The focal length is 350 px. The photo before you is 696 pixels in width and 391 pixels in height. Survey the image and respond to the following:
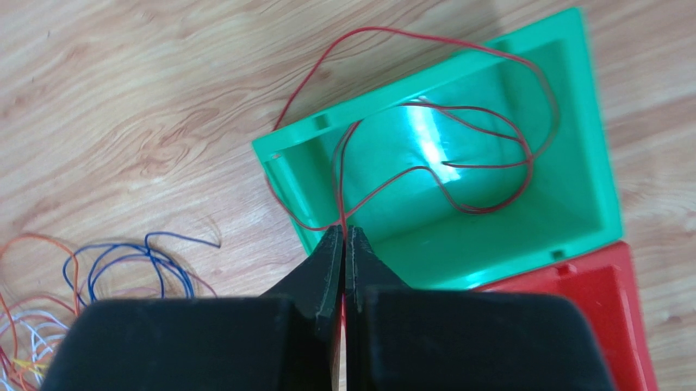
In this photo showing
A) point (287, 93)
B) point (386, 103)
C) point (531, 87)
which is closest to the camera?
point (386, 103)

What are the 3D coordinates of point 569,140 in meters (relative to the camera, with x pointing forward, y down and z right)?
(0.180, -0.028, 0.117)

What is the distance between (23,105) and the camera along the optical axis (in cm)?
25.9

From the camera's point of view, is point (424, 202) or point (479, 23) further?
point (424, 202)

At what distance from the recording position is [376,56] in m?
0.234

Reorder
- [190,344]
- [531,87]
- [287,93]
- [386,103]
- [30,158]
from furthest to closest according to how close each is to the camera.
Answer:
[30,158]
[287,93]
[531,87]
[386,103]
[190,344]

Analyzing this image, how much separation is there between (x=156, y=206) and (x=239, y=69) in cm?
12.8

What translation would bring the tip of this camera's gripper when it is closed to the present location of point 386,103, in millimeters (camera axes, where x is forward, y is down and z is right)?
(18, -60, 21)

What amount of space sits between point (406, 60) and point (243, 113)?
0.391 feet

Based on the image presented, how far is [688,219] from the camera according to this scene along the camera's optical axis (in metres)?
0.255

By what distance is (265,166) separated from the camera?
0.749 feet

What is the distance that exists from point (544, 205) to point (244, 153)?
0.685 ft

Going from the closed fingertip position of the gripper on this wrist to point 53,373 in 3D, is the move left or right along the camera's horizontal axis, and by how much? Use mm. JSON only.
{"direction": "left", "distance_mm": 25}

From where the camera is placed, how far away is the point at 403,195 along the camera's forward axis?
0.858 ft

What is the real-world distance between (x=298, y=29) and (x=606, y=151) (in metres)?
0.192

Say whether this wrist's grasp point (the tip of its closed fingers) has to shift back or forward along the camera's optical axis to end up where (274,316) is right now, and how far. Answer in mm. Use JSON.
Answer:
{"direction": "back", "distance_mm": 114}

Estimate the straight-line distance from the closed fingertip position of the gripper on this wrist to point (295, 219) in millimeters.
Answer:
86

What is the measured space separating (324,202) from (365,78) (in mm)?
90

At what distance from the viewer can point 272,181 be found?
22.9 cm

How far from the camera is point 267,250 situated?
0.933 ft

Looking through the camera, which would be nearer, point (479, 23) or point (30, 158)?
point (479, 23)

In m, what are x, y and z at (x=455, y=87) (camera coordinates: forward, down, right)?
(0.235, -0.072, 0.075)

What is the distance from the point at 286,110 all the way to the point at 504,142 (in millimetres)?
155

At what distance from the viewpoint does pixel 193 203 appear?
0.904ft

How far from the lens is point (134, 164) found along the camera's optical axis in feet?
0.881

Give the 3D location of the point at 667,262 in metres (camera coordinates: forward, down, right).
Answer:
(0.267, 0.052, 0.249)

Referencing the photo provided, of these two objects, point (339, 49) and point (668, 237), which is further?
point (668, 237)
